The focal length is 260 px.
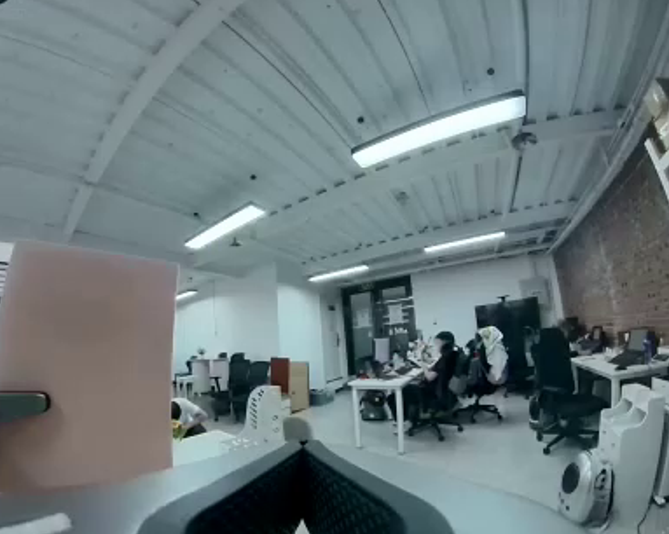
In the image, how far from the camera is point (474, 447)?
2.217 m

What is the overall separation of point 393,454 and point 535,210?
3993 millimetres

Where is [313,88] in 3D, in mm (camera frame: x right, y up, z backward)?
(-122, 1261, -1725)

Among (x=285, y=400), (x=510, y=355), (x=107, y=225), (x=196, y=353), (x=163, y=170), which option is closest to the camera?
(x=163, y=170)

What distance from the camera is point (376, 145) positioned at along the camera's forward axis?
5.932 ft

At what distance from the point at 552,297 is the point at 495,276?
1.214 m

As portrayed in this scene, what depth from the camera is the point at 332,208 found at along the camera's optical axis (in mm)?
2932

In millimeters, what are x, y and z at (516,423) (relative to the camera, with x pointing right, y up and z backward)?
(2359, -1858, -2657)

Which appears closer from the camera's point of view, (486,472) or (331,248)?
(486,472)

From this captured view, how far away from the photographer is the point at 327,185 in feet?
9.602

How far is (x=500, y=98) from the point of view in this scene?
1.411m

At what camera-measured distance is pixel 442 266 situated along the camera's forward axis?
5410 mm

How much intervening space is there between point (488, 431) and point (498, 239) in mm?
3211

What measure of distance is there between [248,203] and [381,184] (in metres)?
1.311

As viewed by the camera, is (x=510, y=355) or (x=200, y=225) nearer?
(x=200, y=225)

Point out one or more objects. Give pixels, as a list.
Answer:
- folder (79, 367)

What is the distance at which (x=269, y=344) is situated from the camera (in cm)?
450.1

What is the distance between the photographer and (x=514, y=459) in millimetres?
1803
